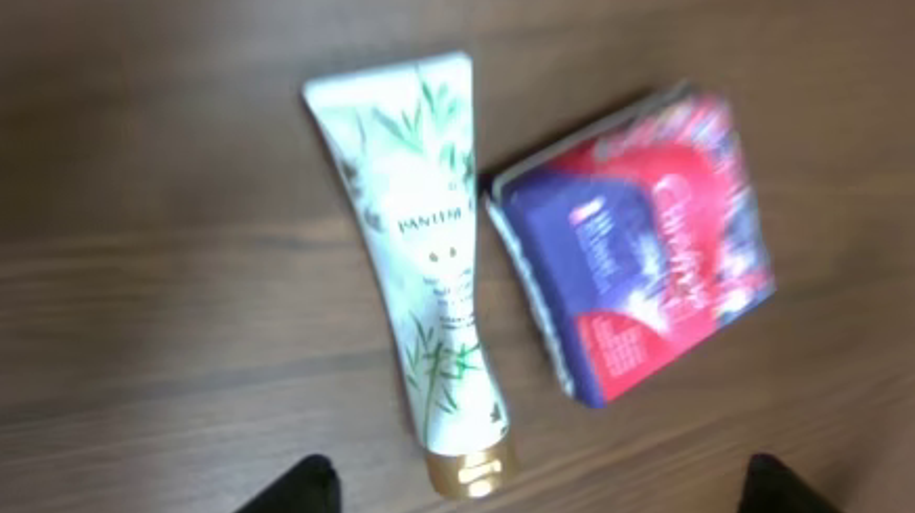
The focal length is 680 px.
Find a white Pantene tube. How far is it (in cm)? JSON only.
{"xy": [390, 112], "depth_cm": 30.8}
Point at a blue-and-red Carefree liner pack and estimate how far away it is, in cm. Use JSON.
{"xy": [622, 208], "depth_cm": 32.2}
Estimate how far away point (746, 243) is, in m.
0.361
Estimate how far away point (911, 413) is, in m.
0.554
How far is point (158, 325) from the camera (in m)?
0.310
